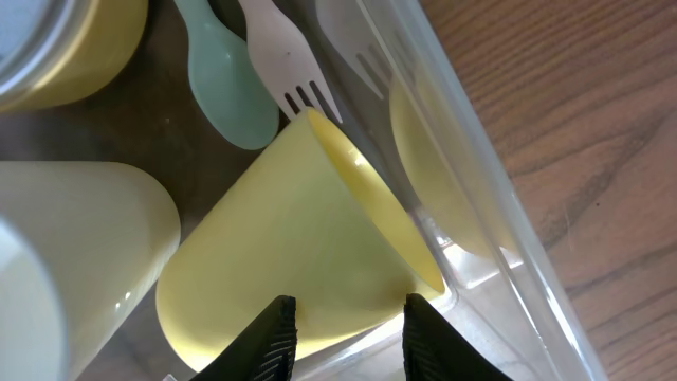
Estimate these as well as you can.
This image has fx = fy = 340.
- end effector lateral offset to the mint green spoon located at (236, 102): Left 2 inches
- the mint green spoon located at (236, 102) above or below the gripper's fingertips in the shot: Above
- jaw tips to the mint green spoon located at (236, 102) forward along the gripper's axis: 3 inches
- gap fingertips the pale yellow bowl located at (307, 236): 1 inch
